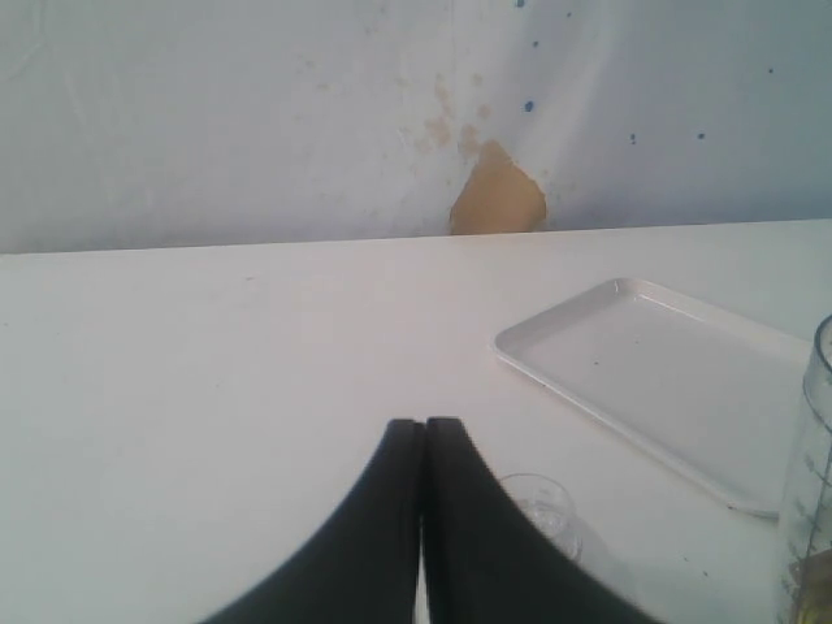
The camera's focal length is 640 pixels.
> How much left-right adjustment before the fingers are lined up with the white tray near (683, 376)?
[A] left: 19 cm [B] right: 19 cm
B
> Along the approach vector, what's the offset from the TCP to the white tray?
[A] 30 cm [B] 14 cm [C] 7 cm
A
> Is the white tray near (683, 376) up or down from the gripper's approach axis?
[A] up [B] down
B
